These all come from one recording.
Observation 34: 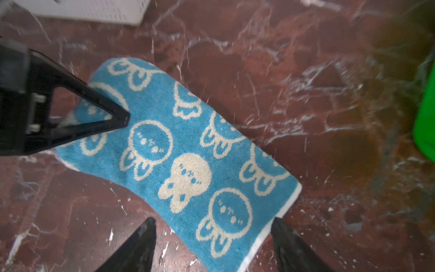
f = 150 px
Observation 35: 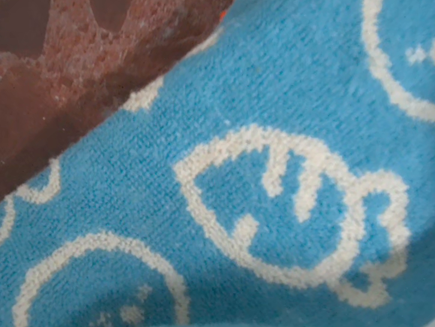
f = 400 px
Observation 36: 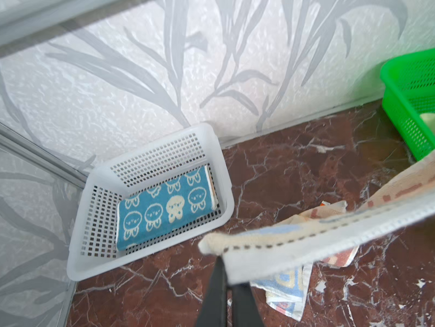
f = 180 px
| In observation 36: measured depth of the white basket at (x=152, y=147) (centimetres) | 50.2 |
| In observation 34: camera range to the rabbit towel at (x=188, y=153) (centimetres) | 18.4 |
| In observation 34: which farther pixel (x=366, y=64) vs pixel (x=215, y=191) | pixel (x=366, y=64) |
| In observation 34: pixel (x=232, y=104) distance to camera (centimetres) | 22.4 |
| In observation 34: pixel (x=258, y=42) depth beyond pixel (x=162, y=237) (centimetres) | 6.1 |
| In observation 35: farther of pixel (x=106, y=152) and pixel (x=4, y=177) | pixel (x=4, y=177) |
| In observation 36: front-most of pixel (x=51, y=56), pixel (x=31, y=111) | pixel (x=51, y=56) |
